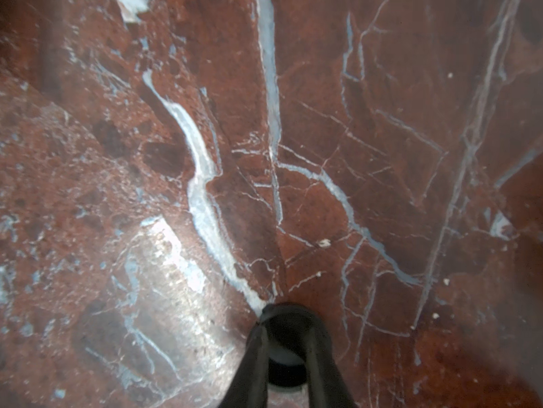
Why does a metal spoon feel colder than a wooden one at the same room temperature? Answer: Metal conducts heat away from your hand faster than wood does.
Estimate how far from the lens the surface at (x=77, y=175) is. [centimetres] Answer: 9.8 centimeters, roughly.
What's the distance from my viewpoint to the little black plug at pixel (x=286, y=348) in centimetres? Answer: Roughly 10.0 centimeters.
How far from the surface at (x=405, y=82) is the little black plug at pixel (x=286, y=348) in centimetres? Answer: About 11.8 centimeters.
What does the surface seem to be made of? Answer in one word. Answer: Marble
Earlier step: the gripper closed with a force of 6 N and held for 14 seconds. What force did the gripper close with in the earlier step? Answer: 6 N
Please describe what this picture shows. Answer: A gripper's two dark fingers reach in from the bottom edge to a round black object on a reddish-brown marble surface with pale veins.
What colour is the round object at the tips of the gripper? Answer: The round object is black.
